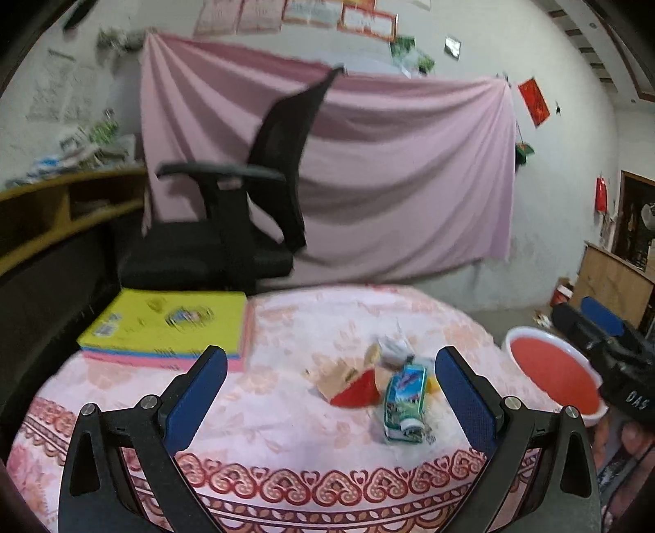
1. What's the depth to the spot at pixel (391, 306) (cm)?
33.9 centimeters
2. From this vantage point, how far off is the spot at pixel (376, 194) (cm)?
101.4 centimeters
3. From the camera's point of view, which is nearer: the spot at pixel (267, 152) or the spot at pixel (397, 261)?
the spot at pixel (267, 152)
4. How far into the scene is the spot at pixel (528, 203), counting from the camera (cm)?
125.9 centimeters
